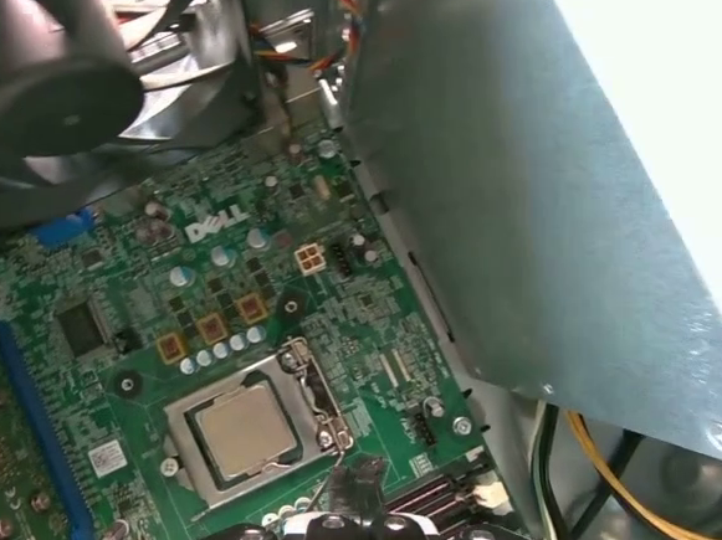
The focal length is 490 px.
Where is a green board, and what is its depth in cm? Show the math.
Pixel: (356, 310)
Edge pixels: (56, 430), (405, 276)
Apparent size = √((405 - 56)² + (430 - 276)²) = 381 px
Real size ≈ 16.0 cm
Depth = focal length · real size / apparent size = 490 · 16.0 / 381 = 20.6 cm
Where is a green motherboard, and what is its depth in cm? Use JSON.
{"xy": [226, 342], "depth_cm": 20.6}
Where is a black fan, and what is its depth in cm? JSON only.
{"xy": [46, 118], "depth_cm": 11.0}
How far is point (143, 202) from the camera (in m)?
0.210
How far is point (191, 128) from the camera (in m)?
0.155
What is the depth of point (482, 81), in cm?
10.5
